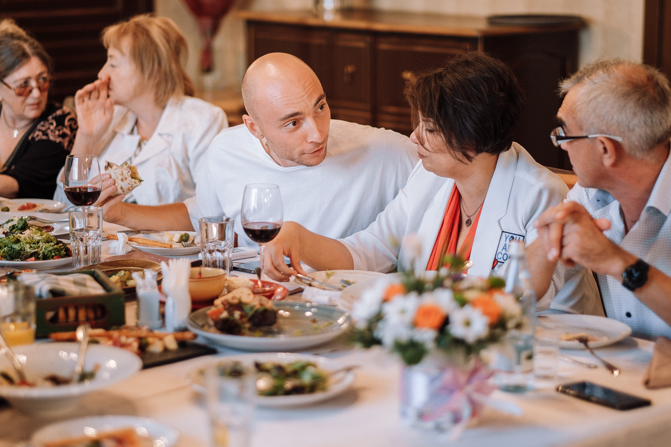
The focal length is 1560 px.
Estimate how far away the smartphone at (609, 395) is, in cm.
245.9
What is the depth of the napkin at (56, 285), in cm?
303.9
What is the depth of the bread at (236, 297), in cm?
296.3
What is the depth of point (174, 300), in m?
2.99
